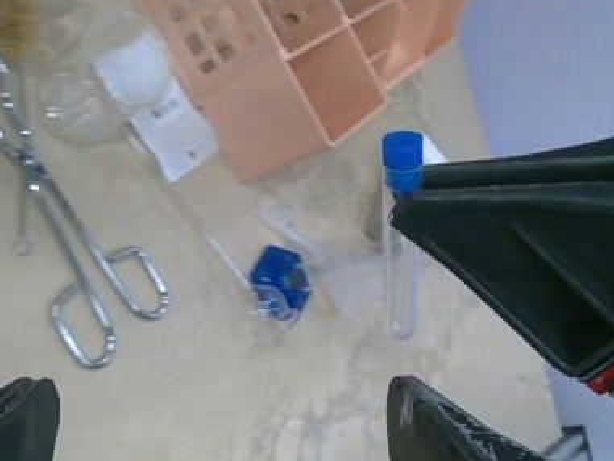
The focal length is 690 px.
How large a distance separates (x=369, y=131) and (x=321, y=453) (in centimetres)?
29.1

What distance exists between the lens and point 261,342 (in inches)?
19.09

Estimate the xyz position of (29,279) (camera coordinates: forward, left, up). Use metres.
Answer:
(0.373, 0.154, -0.027)

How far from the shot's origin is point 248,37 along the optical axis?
0.444 metres

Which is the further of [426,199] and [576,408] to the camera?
[576,408]

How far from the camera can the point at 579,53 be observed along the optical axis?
2.398ft

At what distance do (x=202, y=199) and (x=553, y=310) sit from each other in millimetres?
292

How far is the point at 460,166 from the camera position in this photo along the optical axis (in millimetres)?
236

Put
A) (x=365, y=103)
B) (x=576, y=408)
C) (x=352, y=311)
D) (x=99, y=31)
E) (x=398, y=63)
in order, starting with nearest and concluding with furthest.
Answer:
(x=99, y=31) → (x=365, y=103) → (x=352, y=311) → (x=398, y=63) → (x=576, y=408)

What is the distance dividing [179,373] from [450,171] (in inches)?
10.13

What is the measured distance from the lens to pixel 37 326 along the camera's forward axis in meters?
0.370

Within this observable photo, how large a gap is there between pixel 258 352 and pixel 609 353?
29.1cm

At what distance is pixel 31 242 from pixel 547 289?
0.909 feet

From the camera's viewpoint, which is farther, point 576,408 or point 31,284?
point 576,408

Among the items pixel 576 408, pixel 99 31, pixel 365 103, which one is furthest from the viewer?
pixel 576 408

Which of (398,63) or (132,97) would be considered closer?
(132,97)

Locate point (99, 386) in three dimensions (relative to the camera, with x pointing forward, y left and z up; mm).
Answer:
(387, 120, -90)

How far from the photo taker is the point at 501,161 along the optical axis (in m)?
0.235

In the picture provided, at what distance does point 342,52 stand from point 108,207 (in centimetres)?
20.2

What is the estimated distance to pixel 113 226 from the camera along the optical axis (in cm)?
42.1

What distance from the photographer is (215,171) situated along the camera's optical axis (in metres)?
0.492

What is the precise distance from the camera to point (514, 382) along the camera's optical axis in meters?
0.720

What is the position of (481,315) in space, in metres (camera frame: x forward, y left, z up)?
(0.702, -0.173, -0.085)
